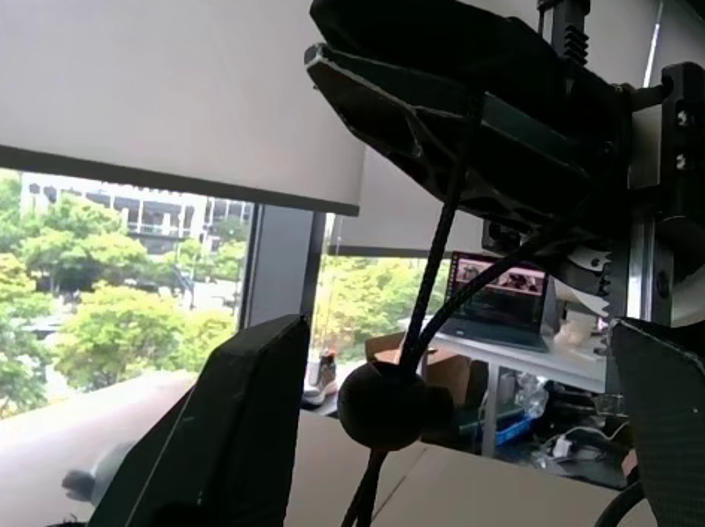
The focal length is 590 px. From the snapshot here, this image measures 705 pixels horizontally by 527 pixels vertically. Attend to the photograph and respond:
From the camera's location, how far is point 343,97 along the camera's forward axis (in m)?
0.124

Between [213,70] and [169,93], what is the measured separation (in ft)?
0.232

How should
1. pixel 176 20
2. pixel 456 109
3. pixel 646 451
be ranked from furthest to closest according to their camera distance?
pixel 176 20, pixel 456 109, pixel 646 451

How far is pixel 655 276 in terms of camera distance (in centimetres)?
13.6

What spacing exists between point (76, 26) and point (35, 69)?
6.3cm

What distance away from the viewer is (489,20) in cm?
12.0

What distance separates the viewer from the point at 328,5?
0.118 m

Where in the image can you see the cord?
(430,274)

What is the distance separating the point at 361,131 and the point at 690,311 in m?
0.102

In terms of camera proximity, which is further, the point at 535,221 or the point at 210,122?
the point at 210,122

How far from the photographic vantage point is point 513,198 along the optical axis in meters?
0.136

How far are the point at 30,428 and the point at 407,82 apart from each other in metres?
0.555

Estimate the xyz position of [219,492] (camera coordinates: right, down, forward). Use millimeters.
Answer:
(-14, 25, 63)

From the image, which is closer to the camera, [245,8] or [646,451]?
[646,451]

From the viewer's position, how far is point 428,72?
0.120 m

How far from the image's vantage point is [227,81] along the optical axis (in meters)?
0.780

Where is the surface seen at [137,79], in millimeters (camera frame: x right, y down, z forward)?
(-238, -206, 683)

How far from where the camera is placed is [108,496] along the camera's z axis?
2.52 inches
